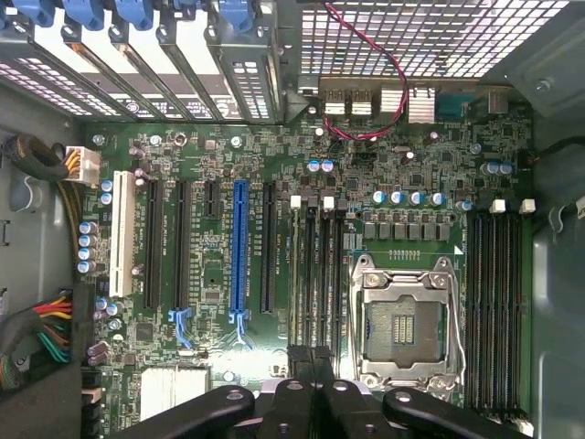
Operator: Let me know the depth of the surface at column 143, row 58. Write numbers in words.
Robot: seventeen centimetres
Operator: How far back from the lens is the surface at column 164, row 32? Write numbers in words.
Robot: fifteen centimetres
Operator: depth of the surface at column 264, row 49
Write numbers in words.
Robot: fifteen centimetres
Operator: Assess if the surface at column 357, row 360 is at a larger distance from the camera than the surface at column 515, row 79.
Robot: yes
